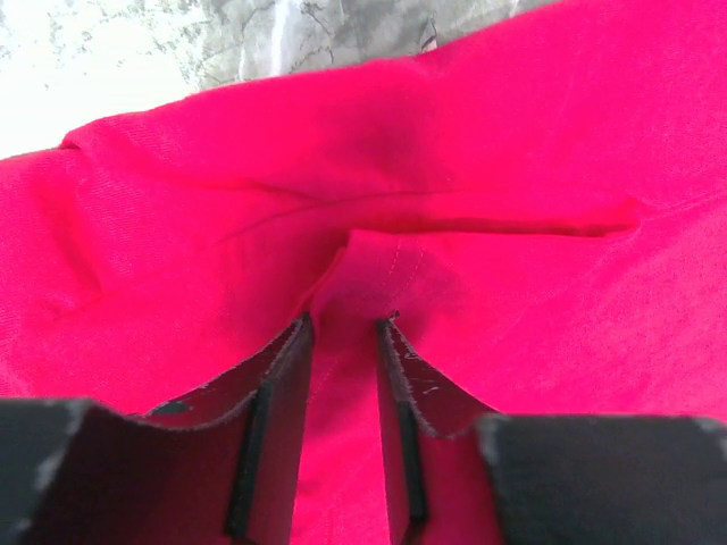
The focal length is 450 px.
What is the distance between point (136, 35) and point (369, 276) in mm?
93

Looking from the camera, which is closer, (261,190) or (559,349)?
(261,190)

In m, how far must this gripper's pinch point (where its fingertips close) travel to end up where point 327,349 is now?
0.015

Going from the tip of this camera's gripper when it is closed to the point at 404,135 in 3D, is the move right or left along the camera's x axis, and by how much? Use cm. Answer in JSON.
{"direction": "right", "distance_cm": 1.9}

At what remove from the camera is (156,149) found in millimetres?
115

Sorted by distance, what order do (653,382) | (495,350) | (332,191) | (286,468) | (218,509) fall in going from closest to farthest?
(218,509), (286,468), (332,191), (495,350), (653,382)

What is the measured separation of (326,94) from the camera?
123mm

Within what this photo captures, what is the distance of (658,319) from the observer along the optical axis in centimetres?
19.6

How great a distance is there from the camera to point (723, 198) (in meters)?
0.174

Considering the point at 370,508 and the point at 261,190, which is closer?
the point at 261,190

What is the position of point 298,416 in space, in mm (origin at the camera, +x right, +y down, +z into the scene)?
(-19, 42, 134)

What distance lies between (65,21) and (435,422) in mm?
127

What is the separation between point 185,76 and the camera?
120 millimetres

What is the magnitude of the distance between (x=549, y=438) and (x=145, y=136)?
117 millimetres

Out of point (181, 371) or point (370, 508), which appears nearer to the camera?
point (181, 371)

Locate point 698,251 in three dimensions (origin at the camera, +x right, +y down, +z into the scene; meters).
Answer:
(0.142, -0.010, 0.186)

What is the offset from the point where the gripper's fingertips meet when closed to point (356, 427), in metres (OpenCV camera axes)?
(0.004, 0.042, 0.025)

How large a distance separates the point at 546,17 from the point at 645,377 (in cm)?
16.7

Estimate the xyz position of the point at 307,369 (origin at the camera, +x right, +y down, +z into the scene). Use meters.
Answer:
(-0.018, 0.031, 0.148)

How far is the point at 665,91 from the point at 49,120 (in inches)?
7.45

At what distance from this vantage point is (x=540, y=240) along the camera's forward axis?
6.08 inches

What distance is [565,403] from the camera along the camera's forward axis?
0.670ft

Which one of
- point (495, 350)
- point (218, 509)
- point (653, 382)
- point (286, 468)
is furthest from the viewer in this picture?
point (653, 382)

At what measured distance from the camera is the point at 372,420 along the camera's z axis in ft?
0.576

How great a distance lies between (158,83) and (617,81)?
140 mm

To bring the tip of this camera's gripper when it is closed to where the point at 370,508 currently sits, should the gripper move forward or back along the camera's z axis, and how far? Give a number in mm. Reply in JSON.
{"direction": "forward", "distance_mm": 49}

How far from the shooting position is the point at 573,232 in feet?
0.525
